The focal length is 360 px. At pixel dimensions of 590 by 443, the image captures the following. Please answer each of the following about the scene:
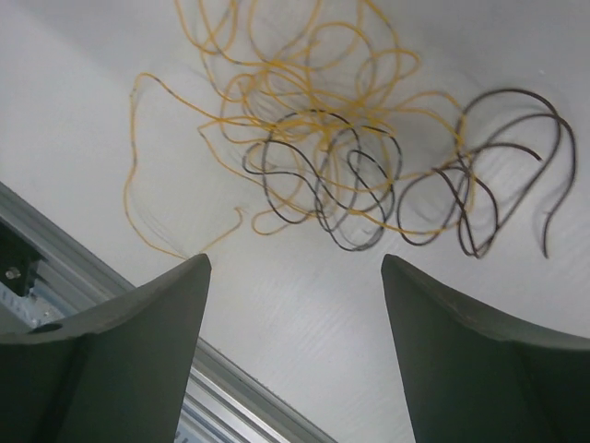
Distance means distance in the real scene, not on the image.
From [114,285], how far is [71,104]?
17.3 centimetres

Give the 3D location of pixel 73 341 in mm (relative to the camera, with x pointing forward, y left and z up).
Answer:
(63, 40, -22)

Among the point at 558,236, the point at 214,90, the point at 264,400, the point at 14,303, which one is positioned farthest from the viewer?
the point at 14,303

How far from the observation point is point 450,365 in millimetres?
83

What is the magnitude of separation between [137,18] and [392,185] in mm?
212

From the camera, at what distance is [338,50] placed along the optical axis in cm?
22.0

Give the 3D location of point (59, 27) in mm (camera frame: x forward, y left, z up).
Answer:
(275, 183, 147)

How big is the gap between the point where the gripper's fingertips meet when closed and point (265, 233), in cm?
13.0

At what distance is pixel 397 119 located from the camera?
22.2 cm

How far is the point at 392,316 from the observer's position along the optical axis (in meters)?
0.134

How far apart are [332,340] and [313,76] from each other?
0.201m

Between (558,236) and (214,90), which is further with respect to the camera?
(214,90)

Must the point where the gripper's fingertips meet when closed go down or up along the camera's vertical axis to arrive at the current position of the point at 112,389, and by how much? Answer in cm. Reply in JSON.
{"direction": "down", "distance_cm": 1.8}

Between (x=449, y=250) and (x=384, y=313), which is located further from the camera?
(x=384, y=313)

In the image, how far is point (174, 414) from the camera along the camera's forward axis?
109mm

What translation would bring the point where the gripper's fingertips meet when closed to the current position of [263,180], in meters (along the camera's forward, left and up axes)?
(0.114, 0.023, 0.046)

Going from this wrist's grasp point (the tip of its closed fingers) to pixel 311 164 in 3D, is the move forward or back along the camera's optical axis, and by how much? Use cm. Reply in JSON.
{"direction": "forward", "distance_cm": 9.9}

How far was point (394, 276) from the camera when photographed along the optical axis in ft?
0.425

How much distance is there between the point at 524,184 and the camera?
0.210 meters

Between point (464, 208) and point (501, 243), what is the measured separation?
0.033 meters

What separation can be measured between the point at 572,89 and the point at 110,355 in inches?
9.44

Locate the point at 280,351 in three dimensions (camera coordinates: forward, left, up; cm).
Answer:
(31.4, 1.4, -11.7)

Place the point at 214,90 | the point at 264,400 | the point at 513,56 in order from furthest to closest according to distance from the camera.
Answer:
the point at 264,400
the point at 214,90
the point at 513,56

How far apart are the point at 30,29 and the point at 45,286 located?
0.263 m

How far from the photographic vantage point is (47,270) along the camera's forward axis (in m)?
0.387

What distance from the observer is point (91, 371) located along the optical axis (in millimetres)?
65

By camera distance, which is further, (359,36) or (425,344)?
(359,36)
